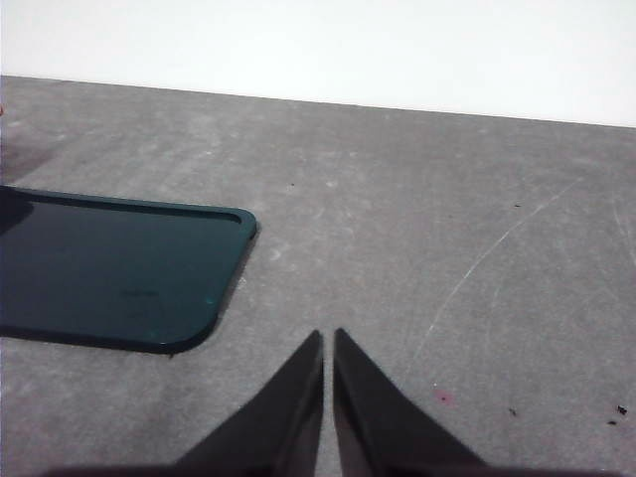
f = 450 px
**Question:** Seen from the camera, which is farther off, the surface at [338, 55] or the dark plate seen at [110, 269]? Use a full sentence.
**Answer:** Of the surface at [338, 55] and the dark plate seen at [110, 269], the one with the larger depth is the surface at [338, 55].

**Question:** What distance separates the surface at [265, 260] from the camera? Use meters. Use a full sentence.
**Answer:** The surface at [265, 260] appears at a camera distance of 0.348 meters.

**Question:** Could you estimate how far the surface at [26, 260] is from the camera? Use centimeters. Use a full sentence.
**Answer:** The z-distance from the camera to the surface at [26, 260] is 32.7 centimeters.

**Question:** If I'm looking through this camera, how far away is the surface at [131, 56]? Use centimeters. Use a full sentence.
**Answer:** The distance from the camera to the surface at [131, 56] is 69.6 centimeters.

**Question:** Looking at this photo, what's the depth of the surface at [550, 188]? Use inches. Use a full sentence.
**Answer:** The surface at [550, 188] lies at roughly 19.0 inches from the camera.

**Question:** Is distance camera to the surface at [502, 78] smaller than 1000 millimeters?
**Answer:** Yes

